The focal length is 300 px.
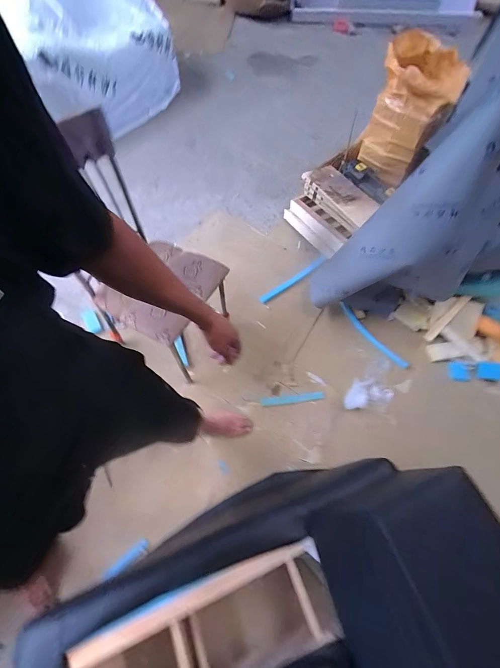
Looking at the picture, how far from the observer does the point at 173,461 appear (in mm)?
1183

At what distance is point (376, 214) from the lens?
1253 millimetres

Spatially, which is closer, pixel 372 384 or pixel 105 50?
pixel 372 384

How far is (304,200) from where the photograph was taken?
168.4 cm

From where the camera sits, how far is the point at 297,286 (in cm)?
156.2

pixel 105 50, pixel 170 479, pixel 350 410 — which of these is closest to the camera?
pixel 170 479

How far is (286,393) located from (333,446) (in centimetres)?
27.7

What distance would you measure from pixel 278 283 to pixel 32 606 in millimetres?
1581

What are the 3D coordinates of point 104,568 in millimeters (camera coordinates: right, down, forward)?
(-461, 744, 955)

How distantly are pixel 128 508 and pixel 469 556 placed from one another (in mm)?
1024

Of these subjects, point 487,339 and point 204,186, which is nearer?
point 487,339

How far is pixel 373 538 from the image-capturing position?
1.987 ft

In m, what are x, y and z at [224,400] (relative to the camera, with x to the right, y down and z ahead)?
(-0.109, 0.287, 1.294)

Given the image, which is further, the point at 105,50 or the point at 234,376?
the point at 105,50

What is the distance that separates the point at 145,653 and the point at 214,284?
3.906 feet

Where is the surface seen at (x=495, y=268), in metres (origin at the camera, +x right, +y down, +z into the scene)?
(1.082, -0.287, 1.324)

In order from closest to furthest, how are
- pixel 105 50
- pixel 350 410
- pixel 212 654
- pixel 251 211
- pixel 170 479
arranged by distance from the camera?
pixel 212 654 → pixel 170 479 → pixel 350 410 → pixel 251 211 → pixel 105 50

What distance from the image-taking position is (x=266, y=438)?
1223 mm

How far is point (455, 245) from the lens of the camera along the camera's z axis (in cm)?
108.8

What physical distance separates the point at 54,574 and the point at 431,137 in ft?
6.706

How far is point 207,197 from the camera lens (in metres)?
1.931

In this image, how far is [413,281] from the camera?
4.202 ft

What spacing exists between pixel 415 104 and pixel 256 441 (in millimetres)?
1524
